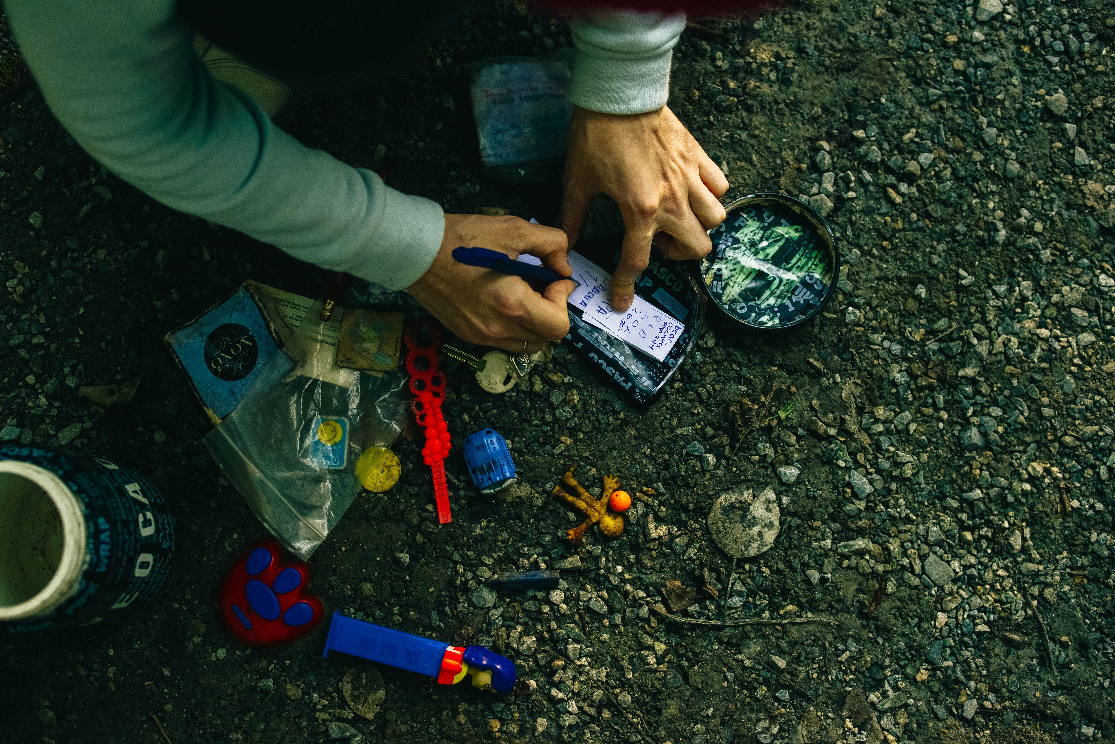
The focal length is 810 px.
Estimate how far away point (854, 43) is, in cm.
52.4
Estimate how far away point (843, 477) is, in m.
0.494
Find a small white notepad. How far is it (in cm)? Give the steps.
Position in the image: (619, 324)
Edge pixels: (521, 255), (672, 346)
Apparent size = sqrt((672 - 521)^2 + (346 - 255)^2) = 176 px
True size ≈ 10.5 cm
Depth = focal length * true size / apparent size = 810 * 10.5 / 176 = 48.3 cm
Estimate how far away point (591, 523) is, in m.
0.479
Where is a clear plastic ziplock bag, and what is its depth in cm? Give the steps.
Position in the image: (307, 434)
Edge pixels: (269, 528), (342, 312)
Apparent size = sqrt((342 - 269)^2 + (528 - 312)^2) = 228 px
True size ≈ 13.3 cm
Depth = focal length * true size / apparent size = 810 * 13.3 / 228 = 47.2 cm
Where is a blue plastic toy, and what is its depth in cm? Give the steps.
Position in the image: (419, 655)
Edge pixels: (330, 633), (513, 677)
Apparent size = sqrt((513 - 330)^2 + (677 - 633)^2) = 188 px
True size ≈ 10.5 cm
Depth = focal length * true size / apparent size = 810 * 10.5 / 188 = 45.2 cm
